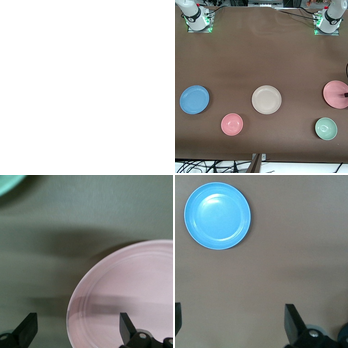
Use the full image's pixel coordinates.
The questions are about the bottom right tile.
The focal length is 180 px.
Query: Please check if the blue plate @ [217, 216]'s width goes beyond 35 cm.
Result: Nope
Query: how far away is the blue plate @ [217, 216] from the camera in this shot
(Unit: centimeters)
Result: 53.9 cm
